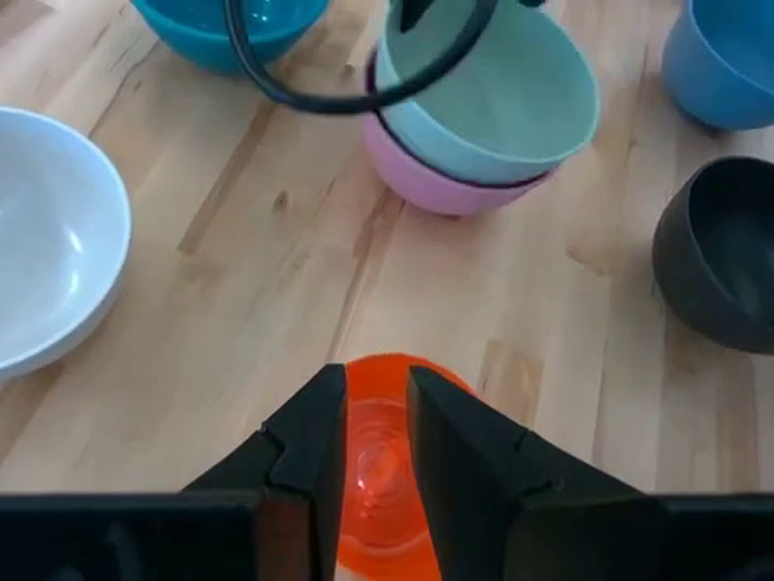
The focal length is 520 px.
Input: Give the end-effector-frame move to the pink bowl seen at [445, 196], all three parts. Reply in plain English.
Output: My fingers reach the pink bowl seen at [445, 196] once I move 0.063 m to the right, 0.001 m up and 0.239 m forward.
